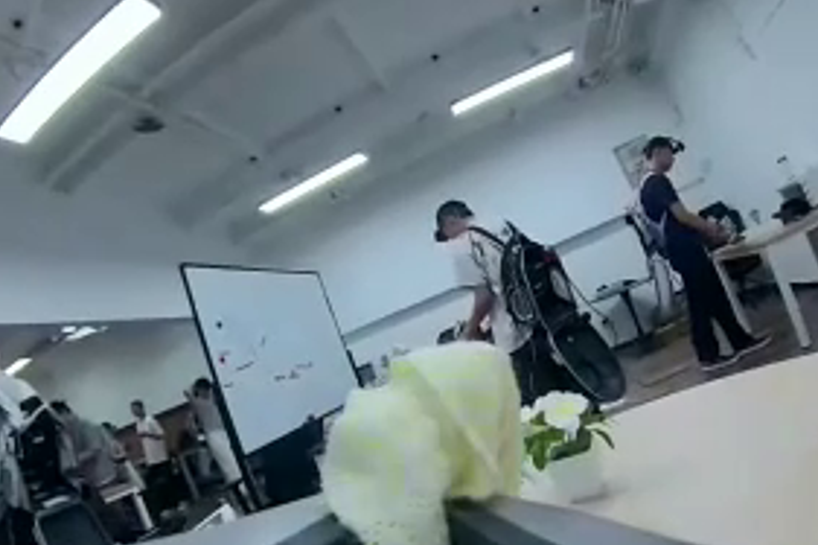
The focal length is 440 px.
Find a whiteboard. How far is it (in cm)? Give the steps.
Position in the image: (266, 327)
Opposite edges: (248, 269), (299, 423)
Apparent size = sqrt((299 - 248)^2 + (423 - 269)^2) = 162 px
Physical size ≈ 91.0 cm
Depth = focal length * physical size / apparent size = 440 * 91.0 / 162 = 247.2 cm
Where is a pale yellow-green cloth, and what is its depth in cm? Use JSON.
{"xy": [426, 441], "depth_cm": 9.6}
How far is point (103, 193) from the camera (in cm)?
411.5
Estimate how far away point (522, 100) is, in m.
5.08
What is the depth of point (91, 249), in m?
3.81
